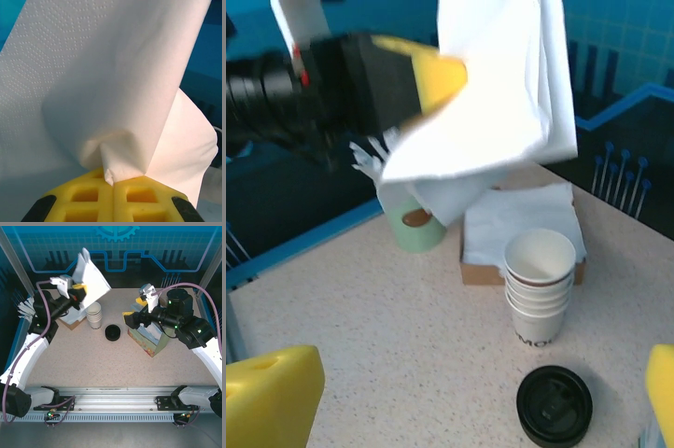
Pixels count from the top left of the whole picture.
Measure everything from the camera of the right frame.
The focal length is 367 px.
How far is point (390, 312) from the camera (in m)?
0.614
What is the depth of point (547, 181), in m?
0.840
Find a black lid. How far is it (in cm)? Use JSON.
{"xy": [553, 403], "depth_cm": 44.8}
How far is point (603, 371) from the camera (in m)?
0.512
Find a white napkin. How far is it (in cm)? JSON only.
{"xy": [485, 103], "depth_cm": 21.7}
